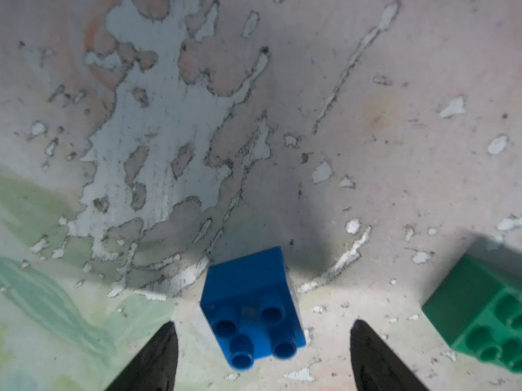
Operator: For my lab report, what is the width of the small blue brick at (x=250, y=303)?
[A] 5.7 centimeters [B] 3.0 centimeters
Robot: B
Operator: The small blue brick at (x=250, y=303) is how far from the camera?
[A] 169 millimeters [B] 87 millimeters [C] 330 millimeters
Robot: B
